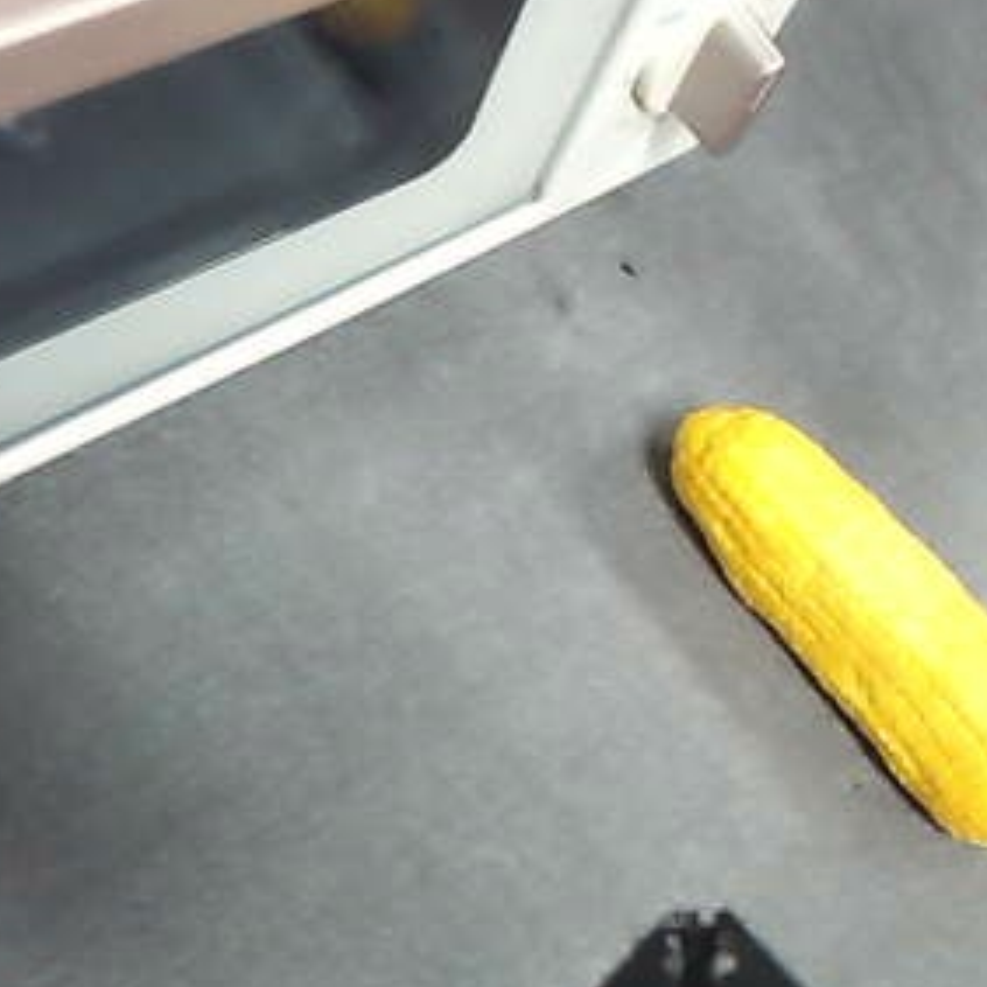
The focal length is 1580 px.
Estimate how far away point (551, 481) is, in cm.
39.3
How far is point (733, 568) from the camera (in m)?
0.391
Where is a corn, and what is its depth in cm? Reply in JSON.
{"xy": [957, 705], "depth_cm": 37.1}
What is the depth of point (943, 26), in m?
0.509
